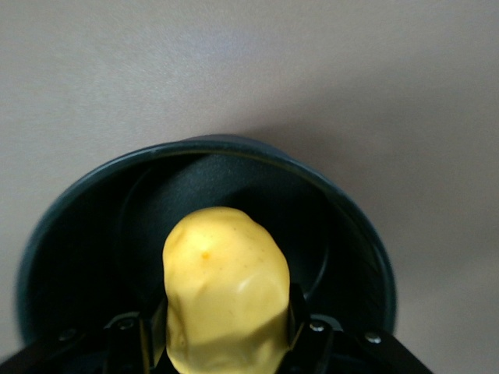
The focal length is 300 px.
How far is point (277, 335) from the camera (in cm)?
12.9
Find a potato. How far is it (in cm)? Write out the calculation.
Pixel: (227, 289)
Endpoints: (165, 290), (288, 290)
Apparent size = 288 - 165 = 123 px
True size ≈ 5.3 cm
Distance from the camera = focal length × true size / apparent size = 300 × 5.3 / 123 = 12.9 cm
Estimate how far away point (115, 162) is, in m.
0.13
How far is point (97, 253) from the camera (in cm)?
17.9
